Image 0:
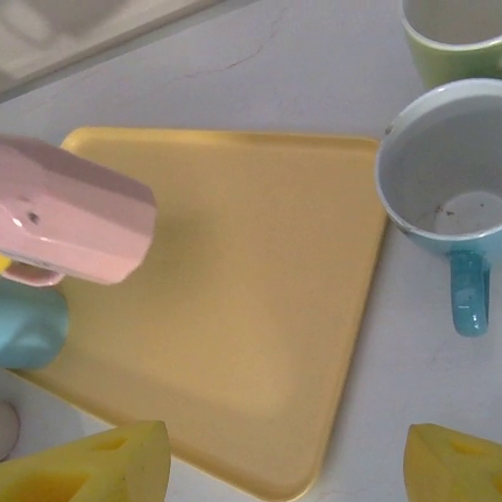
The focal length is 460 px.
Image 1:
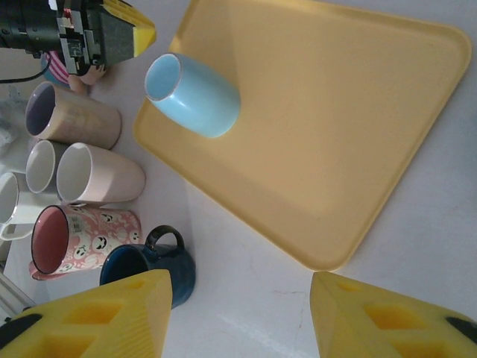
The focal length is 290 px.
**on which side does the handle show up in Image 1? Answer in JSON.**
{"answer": "left"}

